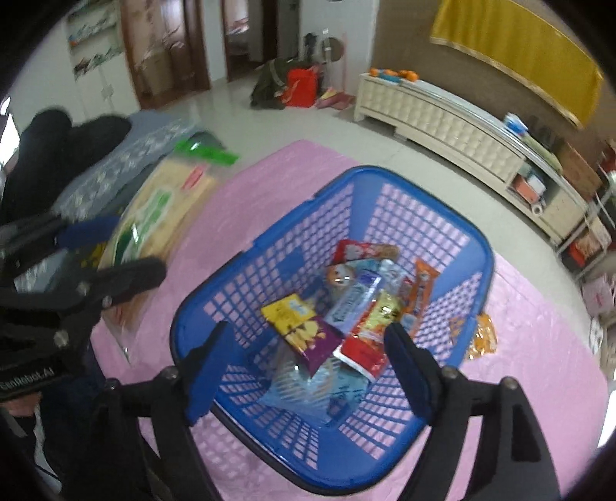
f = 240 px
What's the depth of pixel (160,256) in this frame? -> 10.7 centimeters
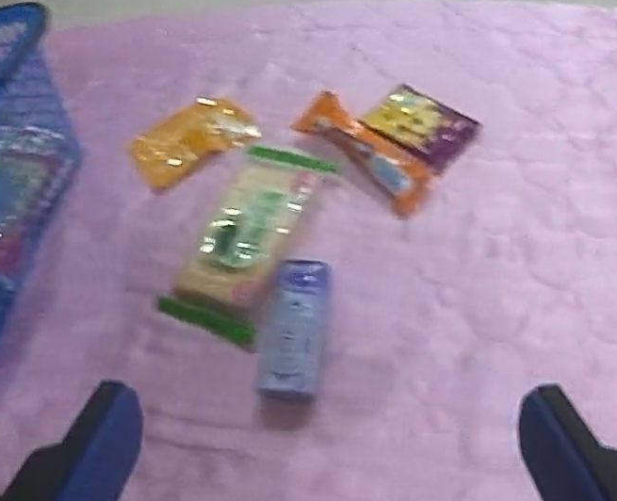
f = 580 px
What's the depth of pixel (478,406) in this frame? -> 27.5 centimeters
